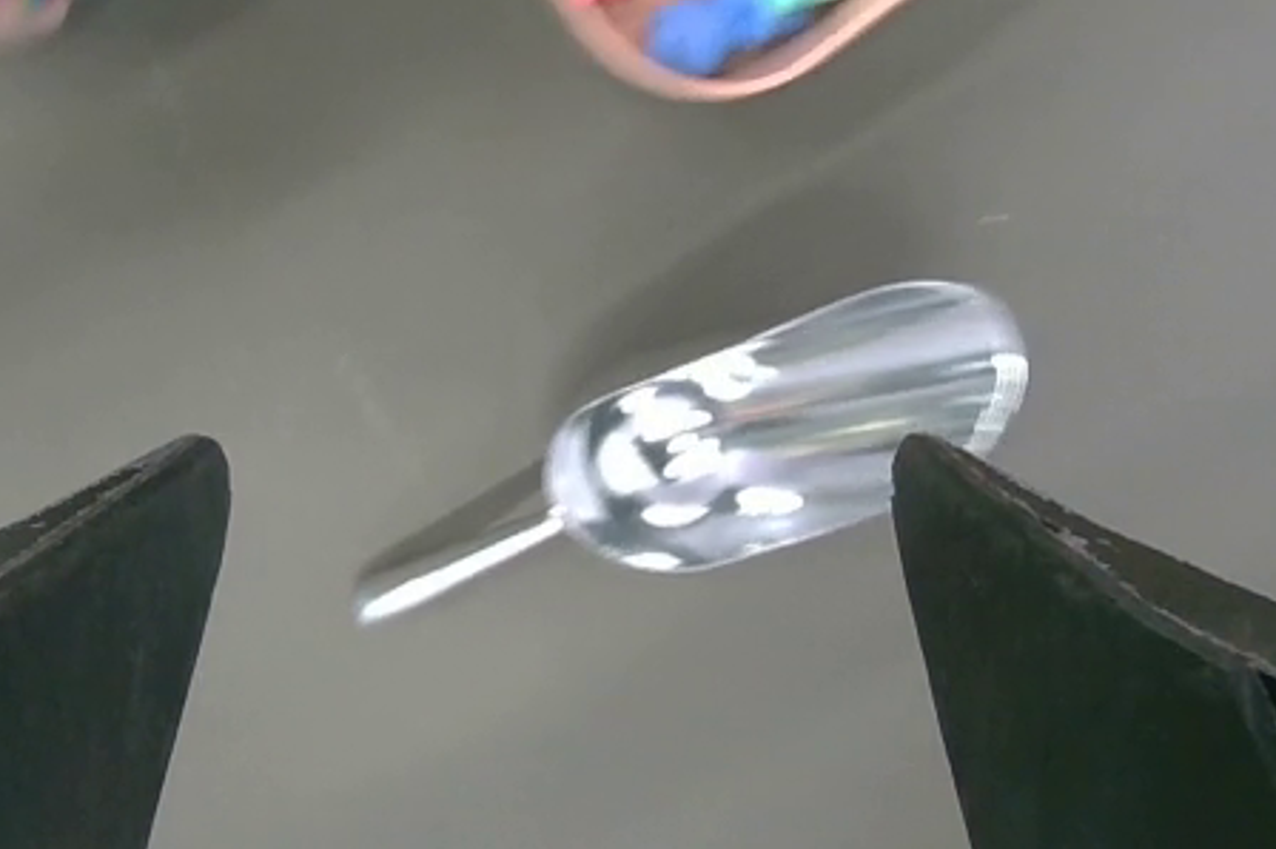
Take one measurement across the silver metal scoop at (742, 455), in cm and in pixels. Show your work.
Physical size ≈ 18.5 cm
Edge pixels: (357, 611), (1020, 344)
Size in pixels = √((1020 - 357)² + (611 - 344)²) = 715 px
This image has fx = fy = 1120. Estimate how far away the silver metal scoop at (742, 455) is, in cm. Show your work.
Depth = focal length · physical size / size in pixels = 1120 · 18.5 / 715 = 29.0 cm
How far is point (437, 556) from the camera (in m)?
0.313
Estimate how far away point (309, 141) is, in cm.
28.5
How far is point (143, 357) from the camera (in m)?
0.291
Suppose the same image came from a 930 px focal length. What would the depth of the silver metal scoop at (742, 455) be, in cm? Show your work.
Depth = focal length · physical size / size in pixels = 930 · 18.5 / 715 = 24.1 cm
